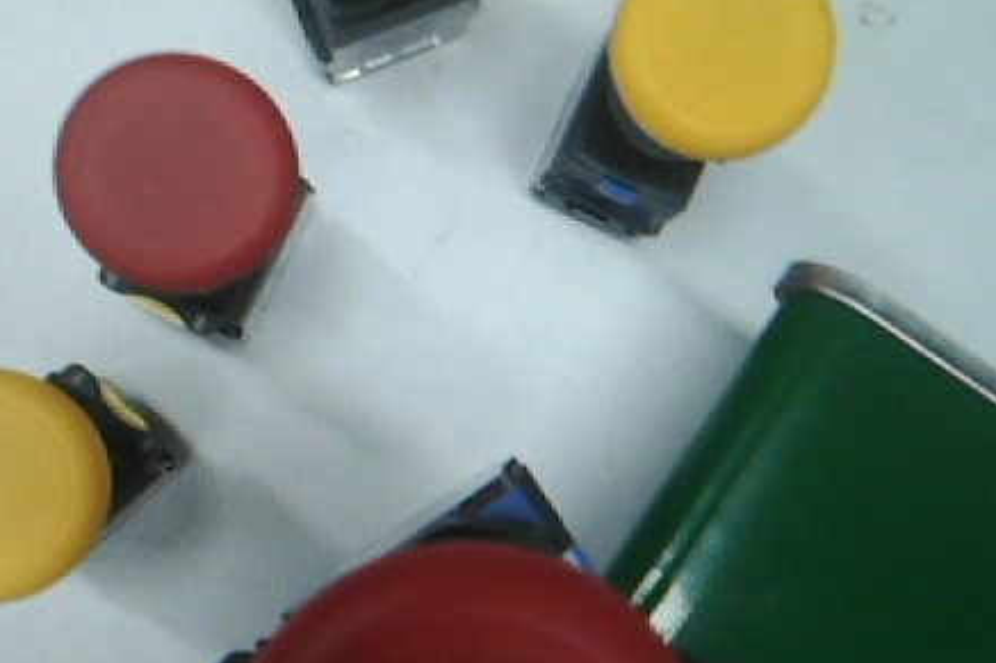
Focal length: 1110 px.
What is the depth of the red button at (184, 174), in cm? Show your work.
Actual size ~ 3.8 cm
Opposite edges: (55, 174), (297, 174)
Apparent size = 297 - 55 = 242 px
Depth = focal length * actual size / apparent size = 1110 * 3.8 / 242 = 17.4 cm
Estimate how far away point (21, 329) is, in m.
0.249
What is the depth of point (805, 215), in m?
0.267
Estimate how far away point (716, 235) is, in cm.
26.5
